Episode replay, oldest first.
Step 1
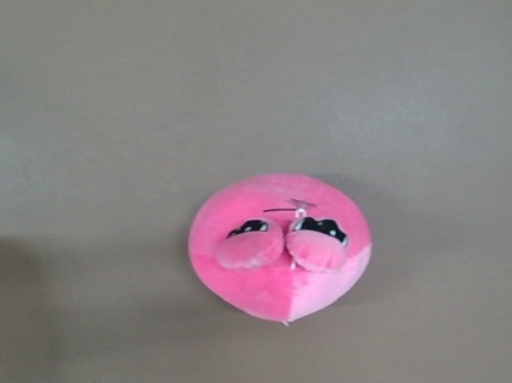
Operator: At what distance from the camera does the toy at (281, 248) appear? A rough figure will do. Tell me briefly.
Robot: In camera coordinates, the toy at (281, 248) has a depth of 40cm.
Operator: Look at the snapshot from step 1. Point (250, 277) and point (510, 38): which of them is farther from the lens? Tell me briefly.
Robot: For point (250, 277) versus point (510, 38), the deeper object is point (510, 38).
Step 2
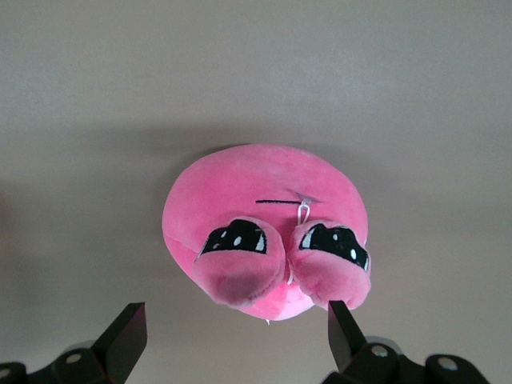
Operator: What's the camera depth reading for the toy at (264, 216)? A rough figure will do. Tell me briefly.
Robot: Seen from the camera, the toy at (264, 216) lies at a depth of 22cm.
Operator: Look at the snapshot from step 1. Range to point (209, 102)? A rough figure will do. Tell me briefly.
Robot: The distance between the lens and point (209, 102) is 58cm.
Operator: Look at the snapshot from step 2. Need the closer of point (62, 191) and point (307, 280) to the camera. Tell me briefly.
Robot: Checking point (62, 191) against point (307, 280), the one with less depth is point (307, 280).
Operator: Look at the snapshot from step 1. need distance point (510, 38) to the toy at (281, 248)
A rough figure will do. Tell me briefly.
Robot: Straight-line distance, point (510, 38) to the toy at (281, 248): 38cm.
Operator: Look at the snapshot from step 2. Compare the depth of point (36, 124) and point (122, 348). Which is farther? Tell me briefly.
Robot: Of point (36, 124) and point (122, 348), the more remote from the camera is point (36, 124).
